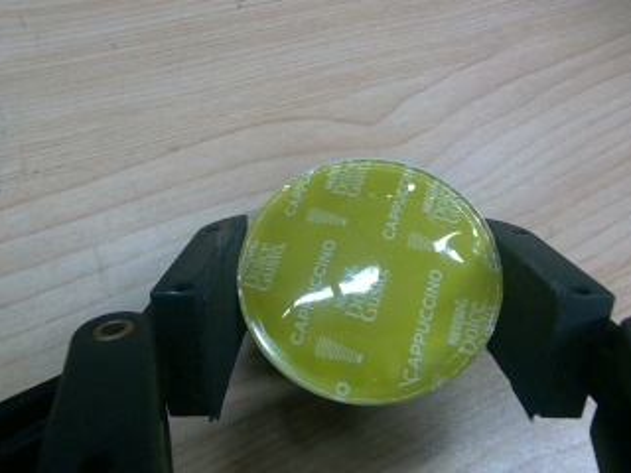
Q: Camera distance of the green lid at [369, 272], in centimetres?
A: 7.5
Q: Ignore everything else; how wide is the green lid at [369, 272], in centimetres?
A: 4.7
